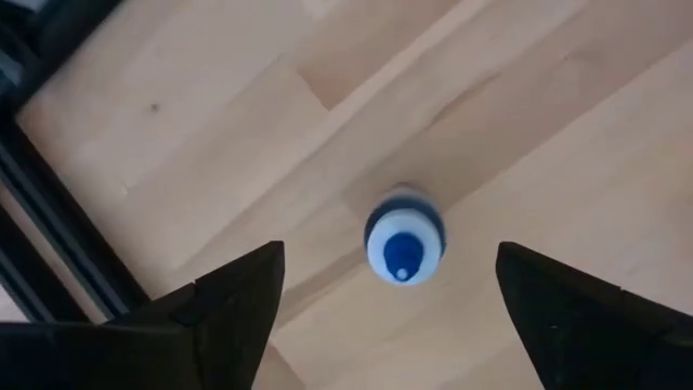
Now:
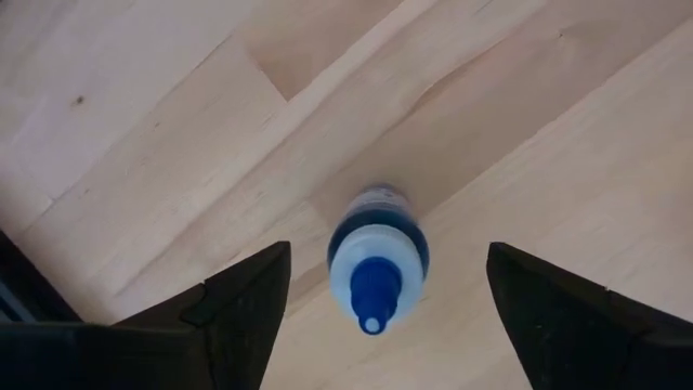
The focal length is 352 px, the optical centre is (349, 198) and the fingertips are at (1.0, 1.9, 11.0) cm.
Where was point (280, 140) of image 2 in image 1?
[321, 144]
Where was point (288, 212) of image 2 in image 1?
[325, 206]
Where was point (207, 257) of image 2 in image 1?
[255, 241]
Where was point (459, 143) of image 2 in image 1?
[475, 150]
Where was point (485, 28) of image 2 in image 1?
[499, 51]
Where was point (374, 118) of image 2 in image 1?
[401, 127]
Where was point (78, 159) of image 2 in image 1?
[150, 156]
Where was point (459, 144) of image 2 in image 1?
[475, 151]
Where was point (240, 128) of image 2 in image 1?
[287, 133]
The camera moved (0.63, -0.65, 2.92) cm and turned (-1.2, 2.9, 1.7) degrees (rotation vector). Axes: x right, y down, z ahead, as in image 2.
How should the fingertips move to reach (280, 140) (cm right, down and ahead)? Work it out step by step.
Same point in image 1: (321, 144)
Lens distortion: small
Corrected for the turn = (321, 144) rotated by (1.2, -2.9, -1.7) degrees = (301, 137)
Disparity in x = 301 − 280 = 21 px
Pixels from centre = 301 − 349 = -48 px
Depth = (focal length × move right − pixels from centre × move ahead) ÷ disparity = (352 × 0.63 − (-48) × 2.92) ÷ 21 = (221.76 − (-140.16)) ÷ 21 = 361.92 ÷ 21 = 17.2 cm
Right of the camera = (x − centre x) × depth ÷ focal length = (280 − 349) × 17.2 ÷ 352 = -3.4 cm
Down from the camera = (y − centre y) × depth ÷ focal length = (140 − 198) × 17.2 ÷ 352 = -2.8 cm
From the fingertips = (right, down, depth) − fingertips = (-3.4, -2.8, 17.2) − (1.0, 1.9, 11.0) = (-4.4, -4.7, 6.2) cm
Between the fingers? no
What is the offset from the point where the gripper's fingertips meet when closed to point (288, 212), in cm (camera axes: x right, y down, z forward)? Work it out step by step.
Same point in image 1: (325, 206)
Lens distortion: small
Corrected for the turn = (325, 206) rotated by (1.2, -2.9, -1.7) degrees = (307, 200)
Disparity in x = 307 − 288 = 19 px
Pixels from centre = 307 − 349 = -42 px
Depth = (focal length × move right − pixels from centre × move ahead) ÷ disparity = (352 × 0.63 − (-42) × 2.92) ÷ 19 = (221.76 − (-122.64)) ÷ 19 = 344.4 ÷ 19 = 18.1 cm
Right of the camera = (x − centre x) × depth ÷ focal length = (288 − 349) × 18.1 ÷ 352 = -3.1 cm
Down from the camera = (y − centre y) × depth ÷ focal length = (212 − 198) × 18.1 ÷ 352 = 0.7 cm
From the fingertips = (right, down, depth) − fingertips = (-3.1, 0.7, 18.1) − (1.0, 1.9, 11.0) = (-4.1, -1.2, 7.1) cm
Between the fingers? no
